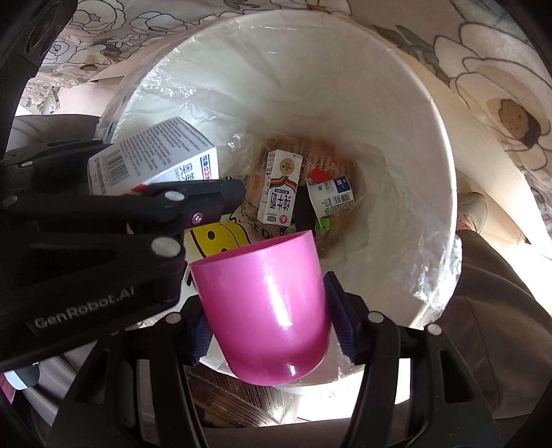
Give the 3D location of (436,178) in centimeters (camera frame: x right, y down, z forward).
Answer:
(7.7, -2.2, 7.6)

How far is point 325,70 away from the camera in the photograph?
0.115m

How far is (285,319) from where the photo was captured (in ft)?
0.253

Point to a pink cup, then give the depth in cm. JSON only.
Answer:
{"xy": [266, 310], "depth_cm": 7.5}

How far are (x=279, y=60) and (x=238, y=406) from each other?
0.337 metres

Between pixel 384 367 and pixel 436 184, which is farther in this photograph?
pixel 436 184

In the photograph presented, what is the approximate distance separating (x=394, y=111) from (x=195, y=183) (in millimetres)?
111

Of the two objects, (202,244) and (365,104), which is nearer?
(365,104)

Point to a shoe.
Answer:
[473,210]

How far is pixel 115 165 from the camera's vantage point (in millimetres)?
71

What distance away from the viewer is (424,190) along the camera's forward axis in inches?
3.44

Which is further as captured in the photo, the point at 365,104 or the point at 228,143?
the point at 228,143

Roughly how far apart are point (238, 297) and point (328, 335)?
53 mm

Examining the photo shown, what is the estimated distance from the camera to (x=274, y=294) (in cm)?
7.6

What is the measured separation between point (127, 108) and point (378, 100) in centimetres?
17.5

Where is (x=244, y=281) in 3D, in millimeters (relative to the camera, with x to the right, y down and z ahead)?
(-10, 20, 74)

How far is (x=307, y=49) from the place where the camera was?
0.326 ft

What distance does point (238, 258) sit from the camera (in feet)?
0.240

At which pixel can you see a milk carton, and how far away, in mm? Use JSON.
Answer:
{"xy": [279, 196], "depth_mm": 328}

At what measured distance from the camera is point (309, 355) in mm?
80
